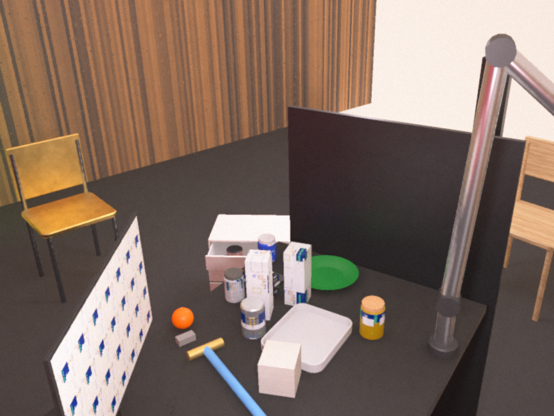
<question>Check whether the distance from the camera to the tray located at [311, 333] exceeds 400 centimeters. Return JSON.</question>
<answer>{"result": false}</answer>
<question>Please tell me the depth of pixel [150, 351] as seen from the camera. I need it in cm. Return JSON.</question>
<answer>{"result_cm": 159}</answer>
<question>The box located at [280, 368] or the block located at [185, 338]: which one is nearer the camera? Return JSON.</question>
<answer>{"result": "box"}</answer>
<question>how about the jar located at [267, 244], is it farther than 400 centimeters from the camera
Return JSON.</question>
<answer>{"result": false}</answer>
